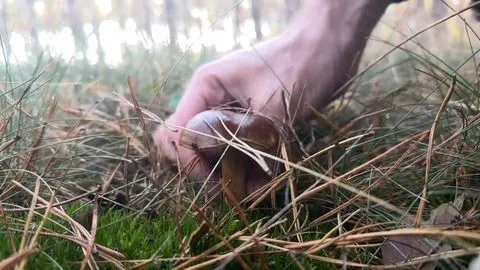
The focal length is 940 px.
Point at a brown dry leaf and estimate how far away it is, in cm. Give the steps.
Pixel: (447, 213)
Endpoints: (429, 224), (464, 200)
Apparent span = sqrt((464 - 429)^2 + (224 - 200)^2) = 42 px
Actual span: about 2.0 cm
Depth = focal length * actual span / apparent span = 940 * 2.0 / 42 = 44.8 cm
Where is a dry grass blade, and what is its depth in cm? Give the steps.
Pixel: (429, 154)
Endpoints: (417, 226), (453, 76)
Apparent span = sqrt((453 - 417)^2 + (226 - 76)^2) = 154 px
Actual span: about 7.2 cm
Depth = focal length * actual span / apparent span = 940 * 7.2 / 154 = 43.9 cm
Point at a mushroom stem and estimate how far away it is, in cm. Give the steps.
Pixel: (234, 174)
Endpoints: (232, 148), (236, 202)
Apparent span = sqrt((236 - 232)^2 + (202 - 148)^2) = 54 px
Actual span: about 3.0 cm
Depth = focal length * actual span / apparent span = 940 * 3.0 / 54 = 52.2 cm
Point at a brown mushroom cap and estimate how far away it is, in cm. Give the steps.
Pixel: (233, 156)
Endpoints: (191, 119), (270, 171)
Apparent span = sqrt((270 - 191)^2 + (171 - 119)^2) = 95 px
Actual span: about 5.2 cm
Depth = focal length * actual span / apparent span = 940 * 5.2 / 95 = 51.5 cm
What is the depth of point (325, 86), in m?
0.609
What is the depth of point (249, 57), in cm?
61.2
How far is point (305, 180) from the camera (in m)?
0.530
